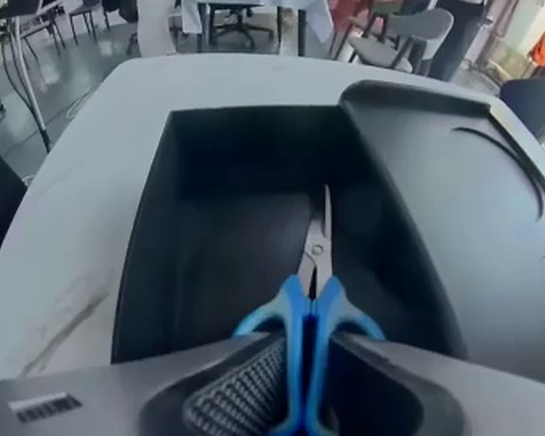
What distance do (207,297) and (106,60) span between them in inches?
102.28

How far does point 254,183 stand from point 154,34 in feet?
5.959

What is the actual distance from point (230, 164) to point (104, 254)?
0.378 feet

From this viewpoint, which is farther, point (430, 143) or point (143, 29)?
point (143, 29)

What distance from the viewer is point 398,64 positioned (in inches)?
43.39

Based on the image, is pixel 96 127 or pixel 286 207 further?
pixel 96 127

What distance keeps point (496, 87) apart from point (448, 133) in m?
3.897

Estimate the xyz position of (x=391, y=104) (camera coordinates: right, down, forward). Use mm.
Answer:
(85, -83, 151)

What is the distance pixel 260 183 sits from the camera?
0.647ft

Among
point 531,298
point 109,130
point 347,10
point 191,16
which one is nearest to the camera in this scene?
point 531,298

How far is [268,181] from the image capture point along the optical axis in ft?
0.646

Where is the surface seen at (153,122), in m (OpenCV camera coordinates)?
(-0.131, -0.101, 0.244)

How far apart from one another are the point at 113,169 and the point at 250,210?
0.138 metres

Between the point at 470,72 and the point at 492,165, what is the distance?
3792 millimetres

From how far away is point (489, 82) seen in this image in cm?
221.9

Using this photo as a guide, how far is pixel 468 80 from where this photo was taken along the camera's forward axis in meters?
2.132

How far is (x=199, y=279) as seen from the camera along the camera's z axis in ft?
0.523

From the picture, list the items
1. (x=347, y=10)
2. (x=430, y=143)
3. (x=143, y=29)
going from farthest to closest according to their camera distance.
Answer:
(x=347, y=10)
(x=143, y=29)
(x=430, y=143)

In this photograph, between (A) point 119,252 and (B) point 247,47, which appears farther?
(B) point 247,47

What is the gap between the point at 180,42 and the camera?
1.914m

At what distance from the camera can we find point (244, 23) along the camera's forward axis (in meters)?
2.176

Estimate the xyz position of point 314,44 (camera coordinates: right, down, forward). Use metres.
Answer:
(0.346, -1.609, 1.913)

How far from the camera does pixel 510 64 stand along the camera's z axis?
1.846 m
